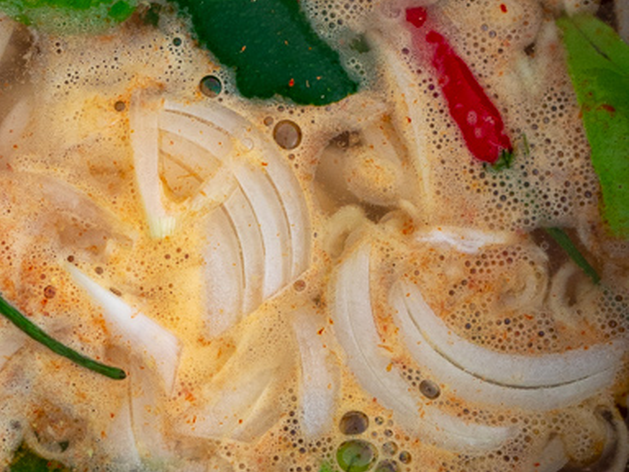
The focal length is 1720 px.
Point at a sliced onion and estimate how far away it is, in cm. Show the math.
Position in the image: (243, 212)
Endpoints: (208, 104), (264, 300)
Size in the image = √((264 - 208)² + (300 - 104)²) = 204 px
Real size ≈ 3.8 cm
Depth = focal length × real size / size in the image = 1720 × 3.8 / 204 = 32.0 cm
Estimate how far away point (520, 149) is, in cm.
31.9
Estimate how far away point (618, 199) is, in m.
0.319
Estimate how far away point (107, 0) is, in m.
0.319
